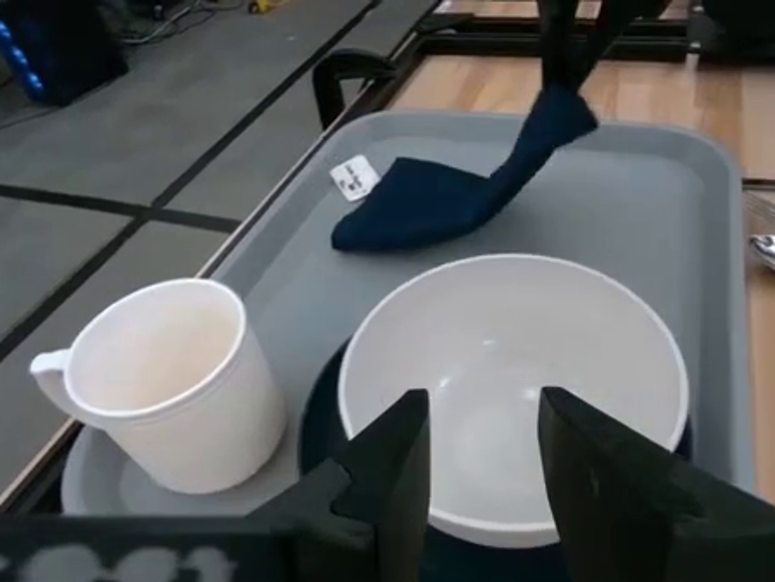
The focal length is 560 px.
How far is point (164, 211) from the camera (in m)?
2.032
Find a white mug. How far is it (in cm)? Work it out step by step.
Pixel: (161, 379)
Endpoints: (113, 304), (235, 482)
Apparent size = sqrt((235 - 113)^2 + (482 - 304)^2) = 216 px
Actual size: about 11.2 cm
Depth = focal length * actual size / apparent size = 560 * 11.2 / 216 = 29.0 cm
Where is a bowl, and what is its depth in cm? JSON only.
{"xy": [506, 325], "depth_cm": 30.7}
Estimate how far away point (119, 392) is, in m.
0.283
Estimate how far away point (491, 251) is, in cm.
42.4
